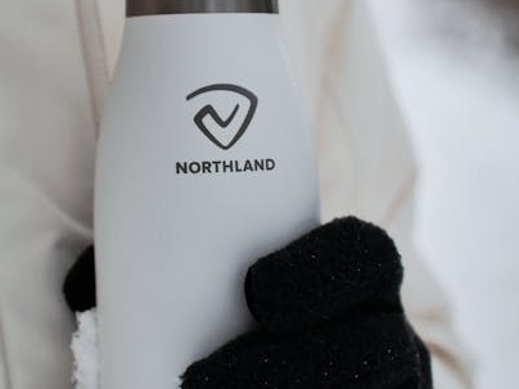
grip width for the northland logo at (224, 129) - 2.8 centimetres
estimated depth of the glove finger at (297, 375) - 39.6 centimetres
